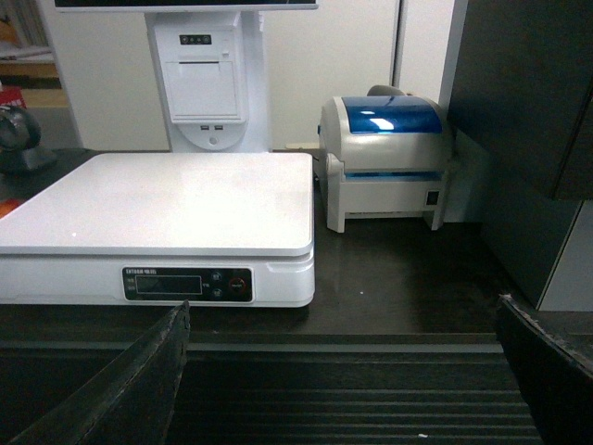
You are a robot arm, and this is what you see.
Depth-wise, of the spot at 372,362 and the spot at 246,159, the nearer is the spot at 372,362.
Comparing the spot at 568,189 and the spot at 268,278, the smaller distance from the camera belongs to the spot at 568,189.
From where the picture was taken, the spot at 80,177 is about 52.3 centimetres away.
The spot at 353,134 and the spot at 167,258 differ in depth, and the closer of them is the spot at 167,258.
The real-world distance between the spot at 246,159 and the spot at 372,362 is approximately 34.7 centimetres.
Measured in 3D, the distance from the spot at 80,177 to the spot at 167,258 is 25.8 centimetres.
